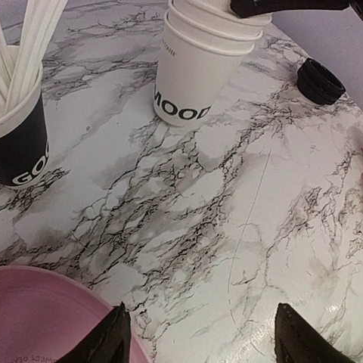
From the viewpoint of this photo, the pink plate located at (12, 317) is 16.0 cm away.
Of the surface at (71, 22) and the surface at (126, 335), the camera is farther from the surface at (71, 22).
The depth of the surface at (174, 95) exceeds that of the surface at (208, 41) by 6.6 cm.
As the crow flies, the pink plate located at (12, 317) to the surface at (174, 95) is 25.2 cm.
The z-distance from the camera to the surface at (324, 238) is 27.2 cm.
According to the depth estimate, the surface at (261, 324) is 21.1 cm from the camera.
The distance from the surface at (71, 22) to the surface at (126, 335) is 44.9 cm.
